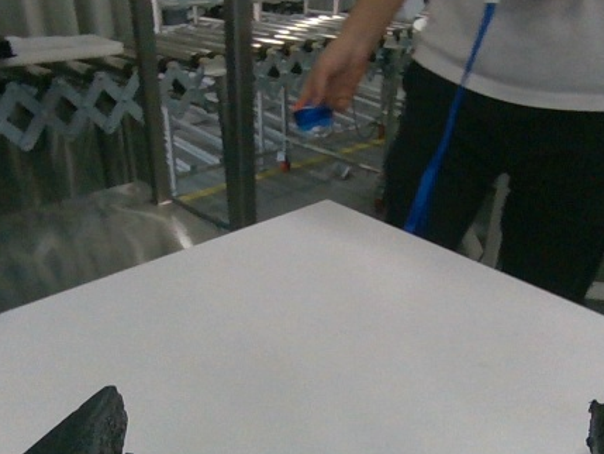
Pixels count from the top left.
- Out of the surface at column 490, row 154 and the surface at column 203, row 72, which is closer in?
[A] the surface at column 490, row 154
[B] the surface at column 203, row 72
- A
- What is the distance between the camera and the surface at column 586, row 13?
[A] 778 mm
[B] 411 mm
- A
- What's the depth to the surface at column 565, row 83?
[A] 826 mm
[B] 1370 mm
[C] 2271 mm
- A
- How much distance lies between the surface at column 203, row 72 and the surface at column 414, row 356, point to point?
[A] 1419 mm
[B] 3046 mm
- A
- Measure the surface at column 490, row 154 to the surface at column 235, row 120, straight line.
[A] 477 mm
[B] 925 mm
- A
